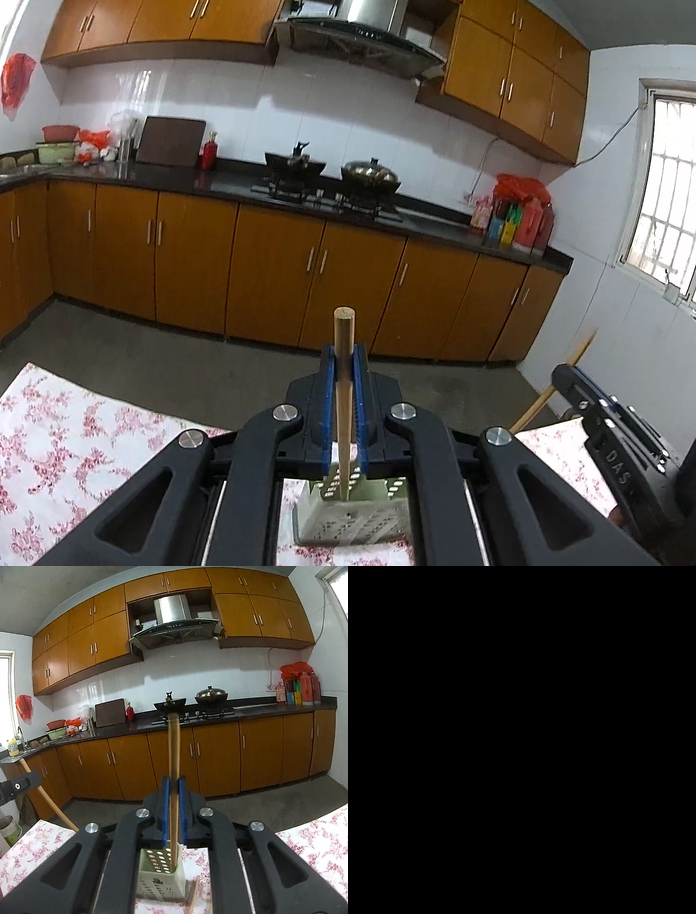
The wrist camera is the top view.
Comparing the wooden chopstick at (344, 350) and the point at (478, 461), the smaller distance from the camera belongs to the point at (478, 461).
In camera coordinates, the point at (519, 150) has a depth of 6 feet.
The depth of the point at (121, 168) is 4 feet.
A straight line from the point at (541, 257) to the wooden chopstick at (344, 350) would be 7 feet long.
In camera coordinates, the point at (506, 210) has a depth of 6 feet.
